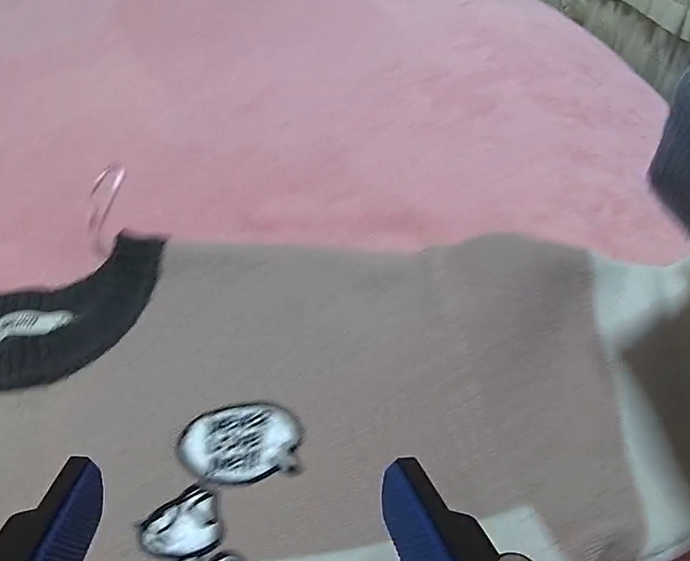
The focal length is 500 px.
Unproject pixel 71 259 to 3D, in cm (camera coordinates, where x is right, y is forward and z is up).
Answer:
(-15.7, 25.6, 1.6)

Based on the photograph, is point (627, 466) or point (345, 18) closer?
point (627, 466)

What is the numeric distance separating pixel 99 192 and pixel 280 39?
261mm

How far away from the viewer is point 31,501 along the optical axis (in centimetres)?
16.0

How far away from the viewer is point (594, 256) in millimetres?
252

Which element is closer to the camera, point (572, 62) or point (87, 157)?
point (87, 157)

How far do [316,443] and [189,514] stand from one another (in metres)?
0.058

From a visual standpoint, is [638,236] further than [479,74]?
No

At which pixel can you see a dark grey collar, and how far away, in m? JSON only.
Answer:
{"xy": [30, 324], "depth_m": 0.219}

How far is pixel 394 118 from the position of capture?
0.347 meters

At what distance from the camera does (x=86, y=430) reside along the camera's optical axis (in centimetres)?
18.5

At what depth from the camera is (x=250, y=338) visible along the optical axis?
0.219 metres

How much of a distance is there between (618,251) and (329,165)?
7.46 inches

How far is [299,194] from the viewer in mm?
290

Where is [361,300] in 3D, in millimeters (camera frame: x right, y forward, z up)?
(8, 233, -9)

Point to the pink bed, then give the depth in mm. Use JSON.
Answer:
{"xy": [279, 75], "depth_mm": 395}

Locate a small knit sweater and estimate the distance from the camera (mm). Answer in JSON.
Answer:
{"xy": [319, 341], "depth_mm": 219}

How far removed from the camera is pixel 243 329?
222 mm

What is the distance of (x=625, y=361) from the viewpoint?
0.217 metres

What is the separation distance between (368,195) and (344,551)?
0.195 metres
